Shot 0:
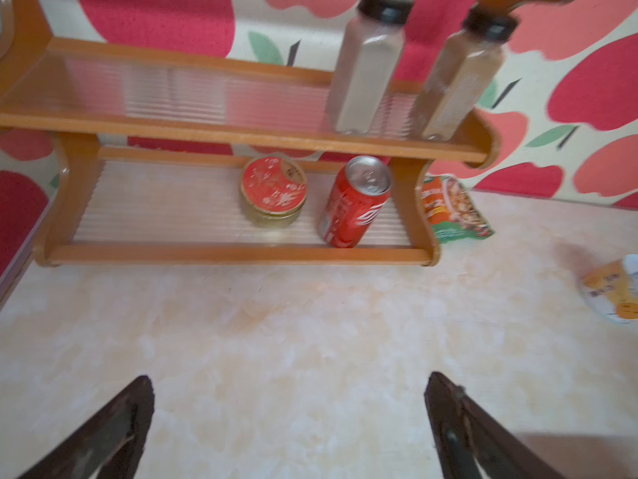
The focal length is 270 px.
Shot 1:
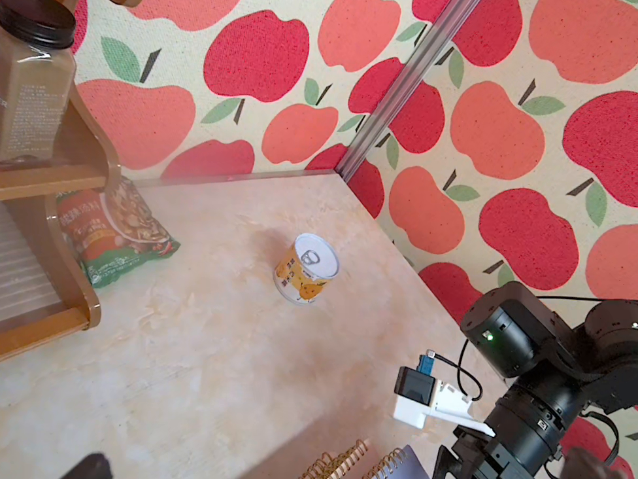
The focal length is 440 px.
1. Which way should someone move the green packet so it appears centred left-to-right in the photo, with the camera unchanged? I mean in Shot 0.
Left
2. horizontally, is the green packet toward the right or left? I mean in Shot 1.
Left
